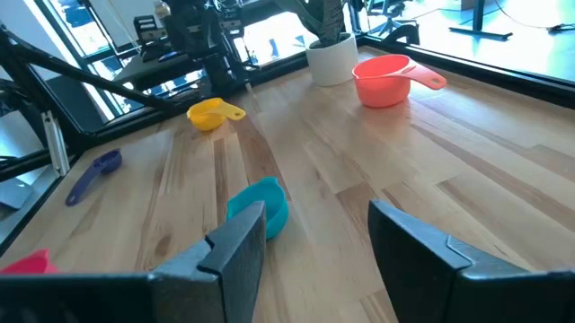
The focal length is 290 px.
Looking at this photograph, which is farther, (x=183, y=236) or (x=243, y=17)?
(x=243, y=17)

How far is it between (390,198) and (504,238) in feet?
0.32

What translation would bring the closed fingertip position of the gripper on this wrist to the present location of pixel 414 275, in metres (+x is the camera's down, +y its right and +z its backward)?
(0.010, 0.020, 0.035)

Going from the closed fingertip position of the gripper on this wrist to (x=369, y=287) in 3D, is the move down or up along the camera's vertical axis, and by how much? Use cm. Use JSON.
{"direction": "down", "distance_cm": 7.6}

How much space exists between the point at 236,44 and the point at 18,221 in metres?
0.54

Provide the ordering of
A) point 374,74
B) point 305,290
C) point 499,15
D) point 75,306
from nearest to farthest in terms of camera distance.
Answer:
point 75,306 < point 305,290 < point 374,74 < point 499,15

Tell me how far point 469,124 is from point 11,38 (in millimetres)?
821

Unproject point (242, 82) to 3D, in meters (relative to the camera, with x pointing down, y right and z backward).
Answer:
(-0.193, -0.126, -0.698)

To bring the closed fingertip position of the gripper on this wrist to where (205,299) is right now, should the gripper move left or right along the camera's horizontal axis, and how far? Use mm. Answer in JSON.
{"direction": "left", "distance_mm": 26}

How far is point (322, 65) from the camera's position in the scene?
1.819 ft

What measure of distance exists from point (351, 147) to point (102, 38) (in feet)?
13.05

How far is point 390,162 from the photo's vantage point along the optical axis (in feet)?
1.08

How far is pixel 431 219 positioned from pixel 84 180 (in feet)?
1.77

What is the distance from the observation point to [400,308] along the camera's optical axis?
82 mm

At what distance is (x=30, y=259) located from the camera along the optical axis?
294mm

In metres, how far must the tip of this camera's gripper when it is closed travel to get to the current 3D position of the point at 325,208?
0.20

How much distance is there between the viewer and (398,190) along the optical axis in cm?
29.1

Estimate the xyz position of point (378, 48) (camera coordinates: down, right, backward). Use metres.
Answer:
(-0.275, 0.200, -0.689)

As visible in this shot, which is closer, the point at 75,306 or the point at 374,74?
the point at 75,306

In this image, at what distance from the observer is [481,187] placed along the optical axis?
0.26 meters

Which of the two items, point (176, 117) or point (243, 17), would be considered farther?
point (176, 117)

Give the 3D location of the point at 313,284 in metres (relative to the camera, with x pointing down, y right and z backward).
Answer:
(0.098, 0.015, -0.234)

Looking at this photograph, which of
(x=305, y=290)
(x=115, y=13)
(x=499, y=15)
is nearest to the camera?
(x=305, y=290)

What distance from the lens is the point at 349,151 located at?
1.220 ft

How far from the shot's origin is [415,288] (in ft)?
0.24

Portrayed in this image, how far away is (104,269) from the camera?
32.1 centimetres

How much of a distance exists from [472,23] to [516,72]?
3.54m
